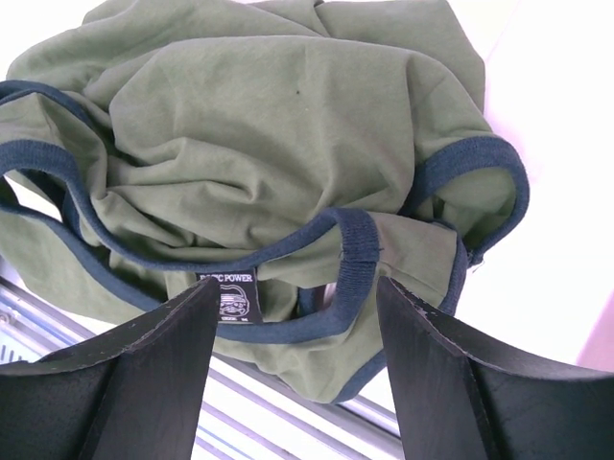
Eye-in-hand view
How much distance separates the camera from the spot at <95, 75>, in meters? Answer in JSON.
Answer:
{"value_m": 0.262}
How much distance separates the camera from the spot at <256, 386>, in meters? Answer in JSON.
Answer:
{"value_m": 0.285}
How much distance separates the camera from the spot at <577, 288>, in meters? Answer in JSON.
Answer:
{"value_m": 0.211}
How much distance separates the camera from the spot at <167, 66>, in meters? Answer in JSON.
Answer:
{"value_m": 0.217}
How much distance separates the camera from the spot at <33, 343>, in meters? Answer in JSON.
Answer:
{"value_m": 0.349}
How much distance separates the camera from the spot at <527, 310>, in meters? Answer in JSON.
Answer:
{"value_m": 0.220}
